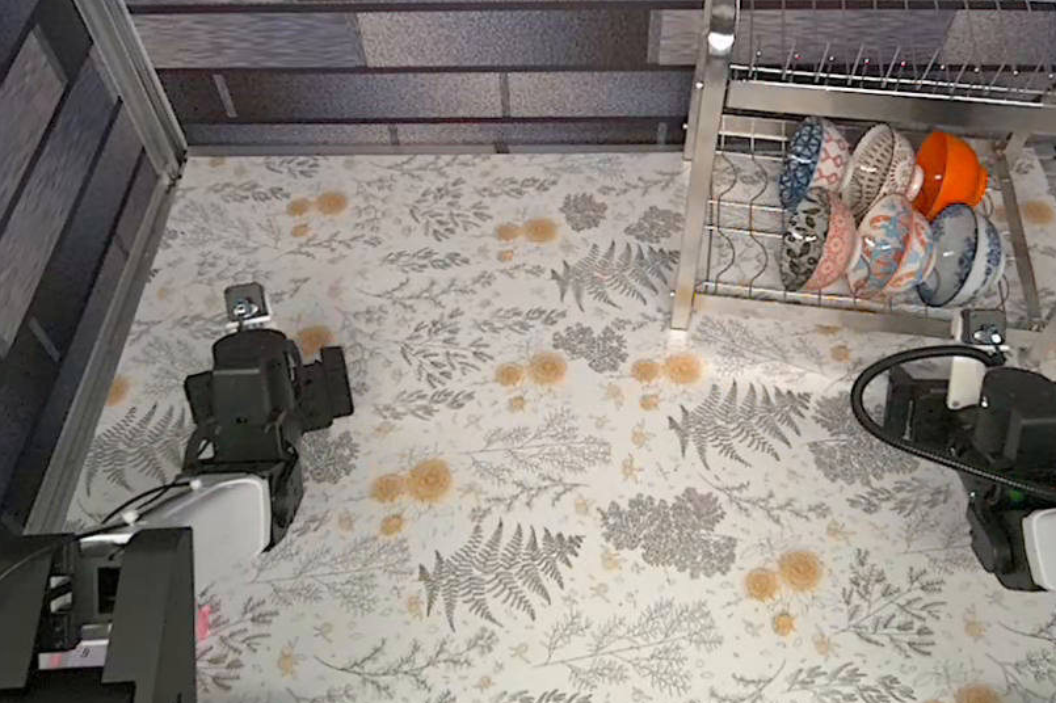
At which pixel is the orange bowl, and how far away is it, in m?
(950, 172), 1.061 m
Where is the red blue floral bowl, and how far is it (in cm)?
(892, 243), 107.6 cm
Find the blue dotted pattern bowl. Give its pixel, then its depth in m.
(806, 146), 1.161 m
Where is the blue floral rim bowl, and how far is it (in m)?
(959, 259), 1.063 m
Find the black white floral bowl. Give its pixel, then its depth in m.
(802, 226), 1.094 m
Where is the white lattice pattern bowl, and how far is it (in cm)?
(870, 161), 115.8 cm
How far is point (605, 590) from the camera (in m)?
0.880
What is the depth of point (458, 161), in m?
1.232
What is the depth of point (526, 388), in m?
1.018
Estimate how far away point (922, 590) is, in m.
0.879
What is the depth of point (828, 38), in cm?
114.7
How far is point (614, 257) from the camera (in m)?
1.129
